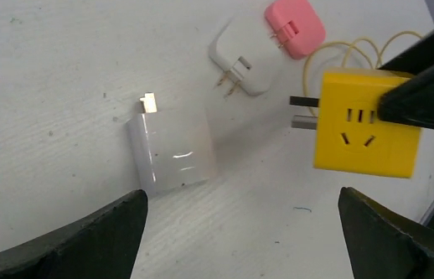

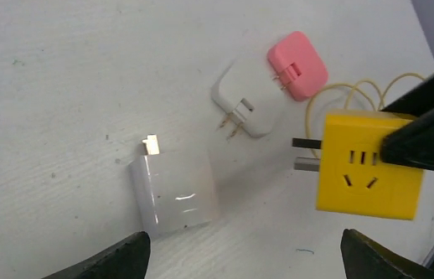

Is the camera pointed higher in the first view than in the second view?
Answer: No.
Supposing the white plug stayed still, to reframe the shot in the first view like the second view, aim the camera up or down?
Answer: Up.
